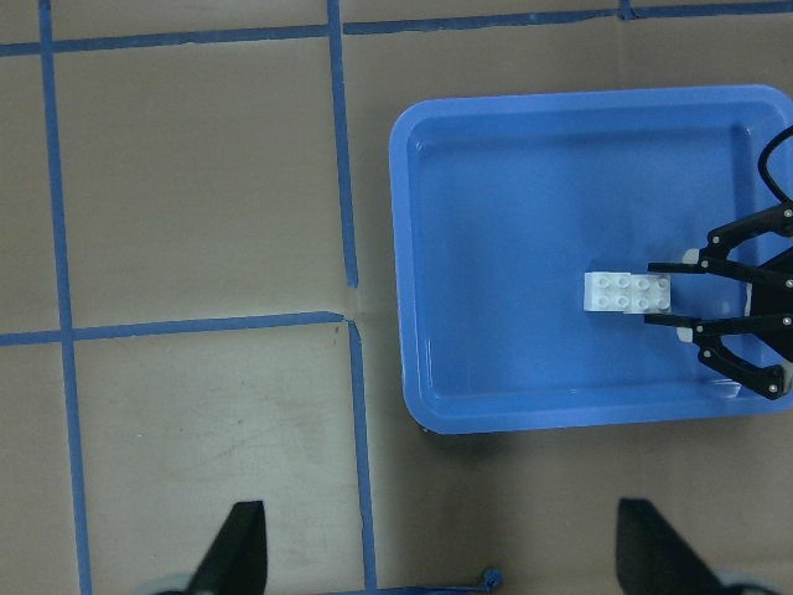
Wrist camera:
> 200 mm forward along the gripper axis — would that still leave it short of the blue tray at <524, 192>?
yep
> How far above or below the gripper's pointing line is the blue tray at <524, 192> in the wrist camera image? Measure in millimeters.
up: 111 mm
> is the blue tray at <524, 192> more right than the gripper fingers
yep
